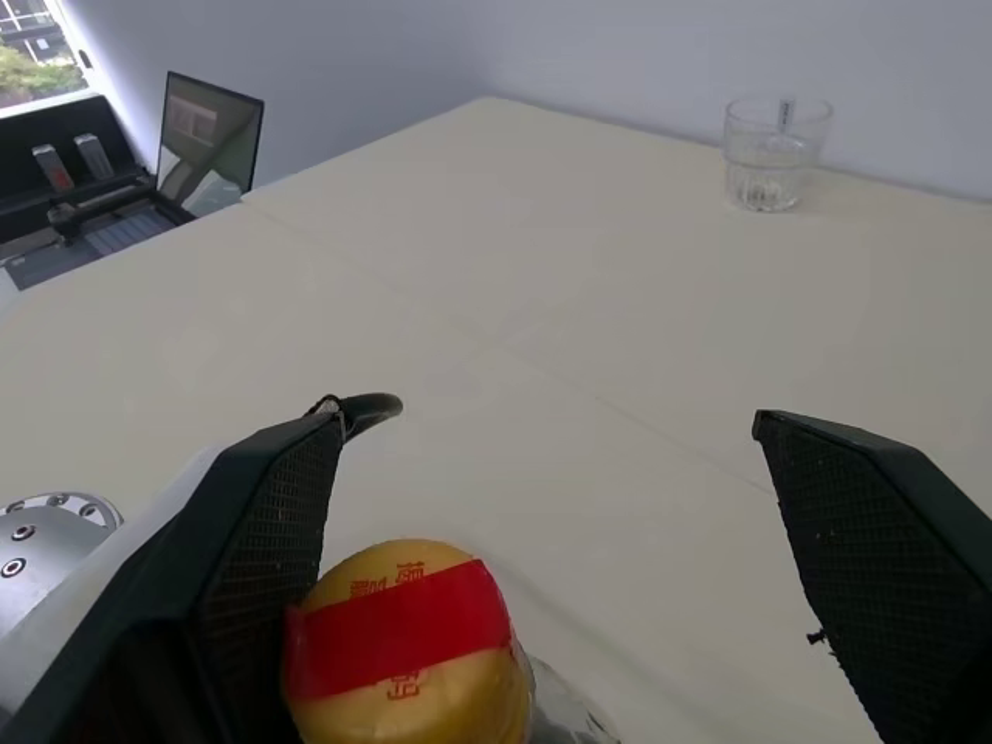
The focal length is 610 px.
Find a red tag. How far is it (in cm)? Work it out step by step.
Pixel: (411, 626)
Endpoints: (284, 658), (502, 602)
Apparent span = √((502 - 284)² + (658 - 602)²) = 225 px
True span ≈ 2.8 cm
Distance from the camera = focal length · true span / apparent span = 610 · 2.8 / 225 = 7.6 cm
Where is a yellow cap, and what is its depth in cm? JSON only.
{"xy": [470, 698], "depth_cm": 6.9}
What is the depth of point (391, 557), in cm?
7.8
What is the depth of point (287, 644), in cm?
7.0
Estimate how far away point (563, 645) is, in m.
0.250
